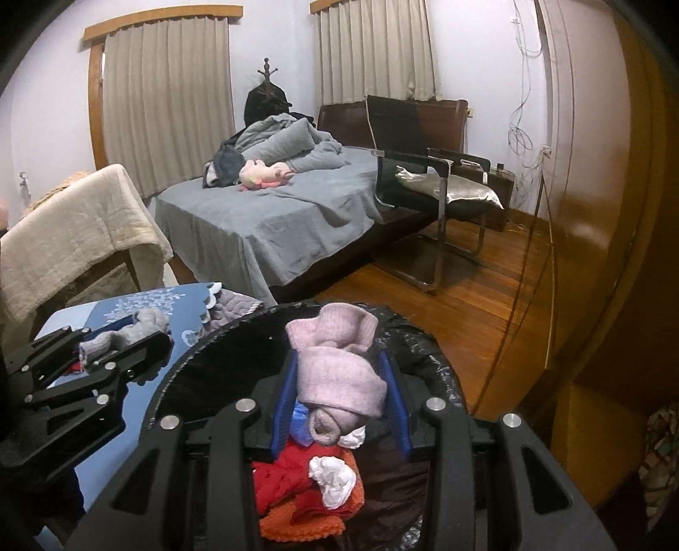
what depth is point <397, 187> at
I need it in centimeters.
119.9
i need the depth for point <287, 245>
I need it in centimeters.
97.9
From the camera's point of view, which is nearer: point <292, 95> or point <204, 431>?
point <204, 431>
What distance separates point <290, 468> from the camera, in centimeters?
27.5
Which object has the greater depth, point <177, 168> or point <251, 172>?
point <177, 168>
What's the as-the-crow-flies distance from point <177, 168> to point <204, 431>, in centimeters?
295.1
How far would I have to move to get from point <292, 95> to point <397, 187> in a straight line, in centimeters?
266.7
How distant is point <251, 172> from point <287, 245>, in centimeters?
53.9
